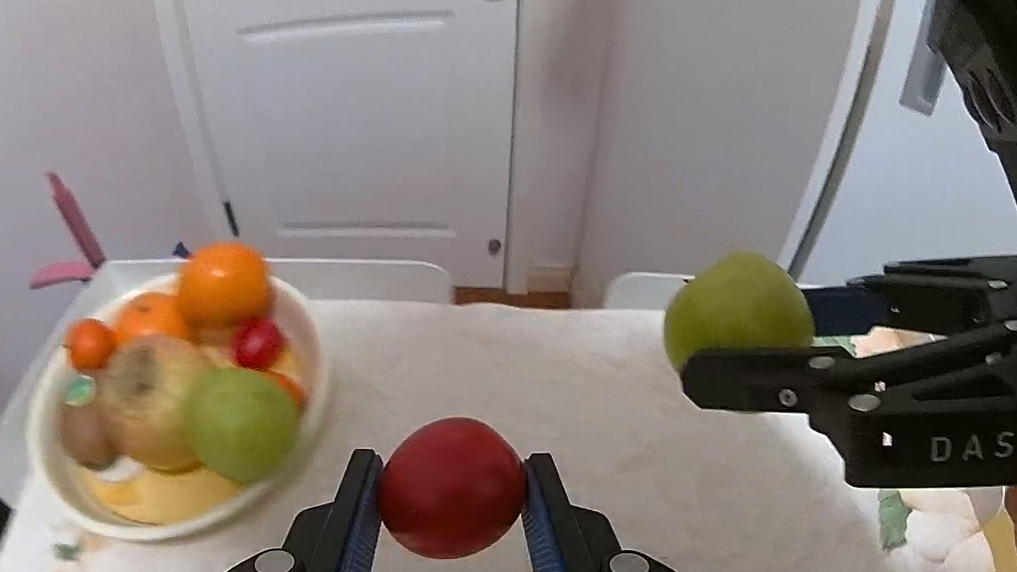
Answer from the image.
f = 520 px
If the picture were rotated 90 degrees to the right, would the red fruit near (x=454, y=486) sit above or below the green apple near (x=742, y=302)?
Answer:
above
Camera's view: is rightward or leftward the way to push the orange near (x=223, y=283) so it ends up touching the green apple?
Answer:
rightward
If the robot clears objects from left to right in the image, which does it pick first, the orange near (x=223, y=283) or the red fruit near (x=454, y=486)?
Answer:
the orange
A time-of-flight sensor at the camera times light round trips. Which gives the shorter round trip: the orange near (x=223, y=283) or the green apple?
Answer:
the green apple
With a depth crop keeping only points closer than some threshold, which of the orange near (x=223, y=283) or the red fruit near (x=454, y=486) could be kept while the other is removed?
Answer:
the red fruit
